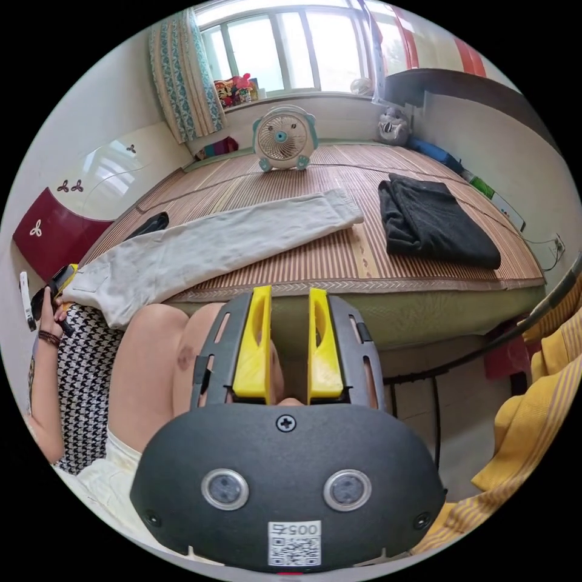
what depth is the point at (x=143, y=261) at
Answer in cm. Number only. 38.1
Quick check: how far is the point at (x=413, y=296) from the point at (x=192, y=210) (cm)? Number only. 75.9
Which of the point at (x=192, y=210) and the point at (x=292, y=308) is the camera farther from? point at (x=192, y=210)
